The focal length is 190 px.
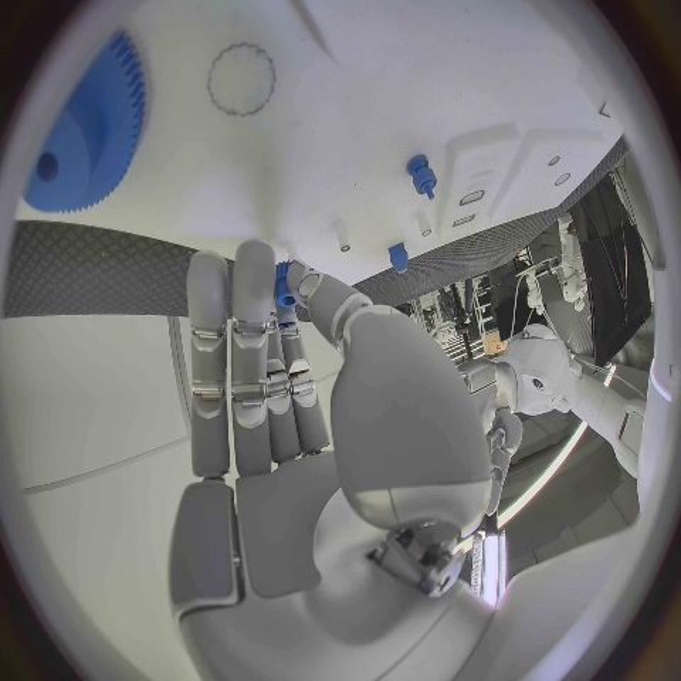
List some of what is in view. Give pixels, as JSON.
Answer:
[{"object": "blue gear", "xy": [82, 128]}]

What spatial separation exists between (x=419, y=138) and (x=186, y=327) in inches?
38.36

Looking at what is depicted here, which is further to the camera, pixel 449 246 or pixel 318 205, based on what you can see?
pixel 449 246

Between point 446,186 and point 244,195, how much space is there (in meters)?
0.14

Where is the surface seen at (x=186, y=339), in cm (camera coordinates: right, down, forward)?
(-67.6, -0.5, 72.3)

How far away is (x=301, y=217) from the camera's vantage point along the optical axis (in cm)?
12.2

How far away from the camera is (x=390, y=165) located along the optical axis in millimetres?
95

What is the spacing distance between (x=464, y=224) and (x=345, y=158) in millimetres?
166

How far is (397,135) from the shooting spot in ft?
0.25

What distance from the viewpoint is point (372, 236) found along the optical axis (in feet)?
0.57

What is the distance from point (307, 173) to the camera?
0.290ft

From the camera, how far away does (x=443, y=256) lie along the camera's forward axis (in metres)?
0.28

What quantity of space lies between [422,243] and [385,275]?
3.81 inches

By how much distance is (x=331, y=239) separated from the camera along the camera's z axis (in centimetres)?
15.8

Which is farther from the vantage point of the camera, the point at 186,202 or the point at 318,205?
the point at 318,205

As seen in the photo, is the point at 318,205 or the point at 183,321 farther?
the point at 183,321

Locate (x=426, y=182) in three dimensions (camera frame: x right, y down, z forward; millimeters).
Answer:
(56, -77, 92)

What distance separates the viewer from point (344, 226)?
143mm
